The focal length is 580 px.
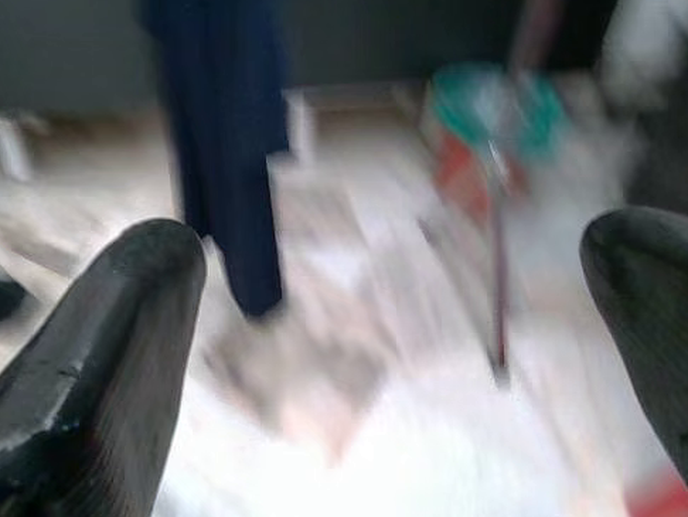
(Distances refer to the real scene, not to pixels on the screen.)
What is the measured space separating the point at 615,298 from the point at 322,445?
86.6 cm

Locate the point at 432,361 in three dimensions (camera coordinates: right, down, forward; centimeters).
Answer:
(16.1, 18.9, 104.5)

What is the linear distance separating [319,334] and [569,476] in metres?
0.477

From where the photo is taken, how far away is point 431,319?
112.4 cm

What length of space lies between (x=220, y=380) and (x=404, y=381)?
32.4 cm

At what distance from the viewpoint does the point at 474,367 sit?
1043 millimetres

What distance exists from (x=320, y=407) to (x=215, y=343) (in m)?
0.234

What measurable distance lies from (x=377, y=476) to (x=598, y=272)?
2.785ft

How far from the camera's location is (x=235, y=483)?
847mm

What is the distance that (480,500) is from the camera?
0.867m

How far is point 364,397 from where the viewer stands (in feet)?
3.207

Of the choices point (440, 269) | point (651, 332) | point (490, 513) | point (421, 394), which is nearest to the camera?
point (651, 332)

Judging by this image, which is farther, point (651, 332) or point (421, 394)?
point (421, 394)

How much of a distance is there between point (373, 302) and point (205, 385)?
37.1 centimetres

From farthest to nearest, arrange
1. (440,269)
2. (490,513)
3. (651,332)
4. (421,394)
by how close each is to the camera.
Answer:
(440,269) > (421,394) > (490,513) > (651,332)

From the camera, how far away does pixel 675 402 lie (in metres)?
0.082

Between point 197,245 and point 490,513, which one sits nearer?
point 197,245

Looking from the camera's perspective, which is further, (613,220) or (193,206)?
(193,206)

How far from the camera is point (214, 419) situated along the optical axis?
920mm

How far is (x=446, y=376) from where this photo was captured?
102.5cm

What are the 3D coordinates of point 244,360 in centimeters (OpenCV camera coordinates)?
(-18.1, 18.4, 101.3)

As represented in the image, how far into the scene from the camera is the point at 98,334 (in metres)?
0.062

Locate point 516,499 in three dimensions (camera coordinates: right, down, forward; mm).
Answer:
(261, 367, 875)
